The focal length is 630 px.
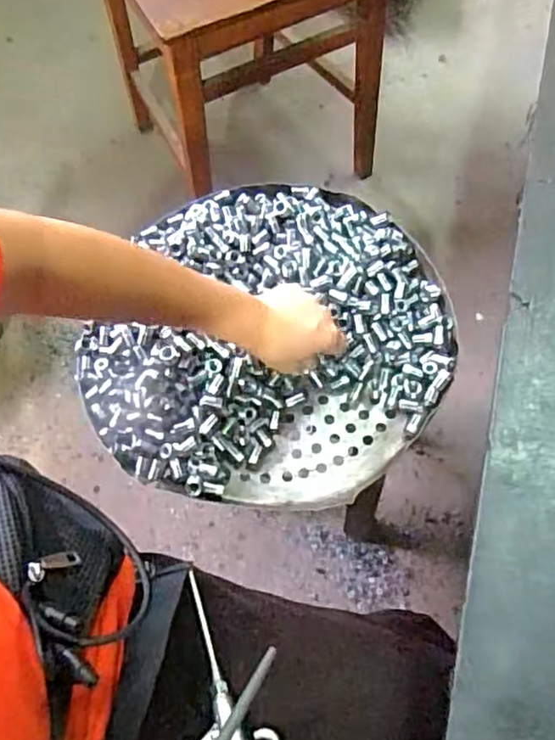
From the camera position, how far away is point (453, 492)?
974 mm

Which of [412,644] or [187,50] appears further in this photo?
[187,50]

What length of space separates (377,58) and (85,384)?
32.28 inches

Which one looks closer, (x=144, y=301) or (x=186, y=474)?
(x=144, y=301)

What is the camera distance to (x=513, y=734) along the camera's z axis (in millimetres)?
327

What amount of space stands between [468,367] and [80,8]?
147.1cm

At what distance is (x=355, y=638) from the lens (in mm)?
482

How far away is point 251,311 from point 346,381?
17.6cm

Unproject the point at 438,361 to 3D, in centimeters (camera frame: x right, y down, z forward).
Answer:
(16.1, -1.1, 63.5)

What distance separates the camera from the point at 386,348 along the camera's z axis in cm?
64.3

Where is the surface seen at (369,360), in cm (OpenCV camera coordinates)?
(9.3, -1.3, 64.3)

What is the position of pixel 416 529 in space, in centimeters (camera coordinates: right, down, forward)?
(20.5, 23.4, 95.5)

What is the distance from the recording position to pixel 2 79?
1.558 meters

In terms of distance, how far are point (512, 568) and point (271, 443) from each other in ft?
0.988

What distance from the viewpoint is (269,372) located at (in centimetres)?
64.4

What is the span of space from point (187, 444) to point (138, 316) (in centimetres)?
16.9

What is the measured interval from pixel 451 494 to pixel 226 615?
580 mm

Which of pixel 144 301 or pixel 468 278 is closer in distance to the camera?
pixel 144 301

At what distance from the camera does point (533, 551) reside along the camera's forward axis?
367 mm

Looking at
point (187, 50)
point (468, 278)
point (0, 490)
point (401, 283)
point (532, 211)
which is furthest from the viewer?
point (468, 278)

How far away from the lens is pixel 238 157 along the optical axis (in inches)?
55.40

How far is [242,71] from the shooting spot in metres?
0.950

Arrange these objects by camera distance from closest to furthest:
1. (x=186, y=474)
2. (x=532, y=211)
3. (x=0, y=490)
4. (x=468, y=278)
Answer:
(x=0, y=490) → (x=532, y=211) → (x=186, y=474) → (x=468, y=278)
